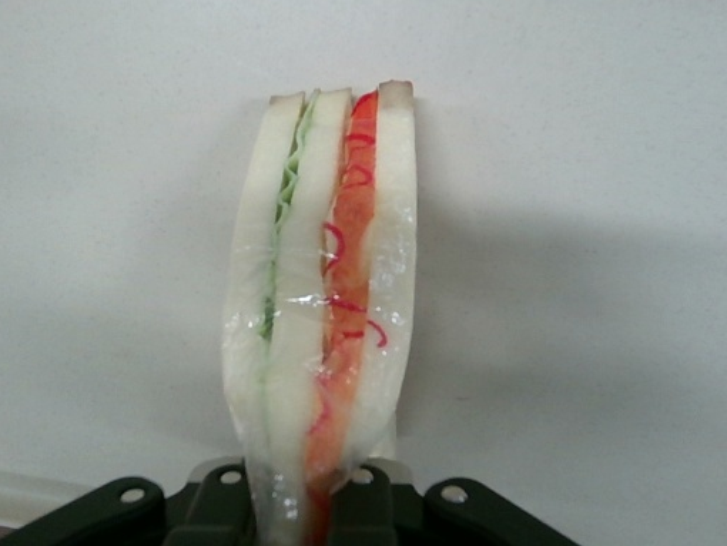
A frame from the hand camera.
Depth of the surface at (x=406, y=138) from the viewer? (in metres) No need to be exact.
0.16
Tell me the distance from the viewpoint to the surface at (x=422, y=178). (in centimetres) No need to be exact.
20
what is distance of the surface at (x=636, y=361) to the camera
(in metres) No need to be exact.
0.22
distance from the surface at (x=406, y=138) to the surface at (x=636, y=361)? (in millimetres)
129
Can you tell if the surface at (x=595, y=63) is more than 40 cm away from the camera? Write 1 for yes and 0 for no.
0
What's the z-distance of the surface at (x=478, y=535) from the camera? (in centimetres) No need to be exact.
10
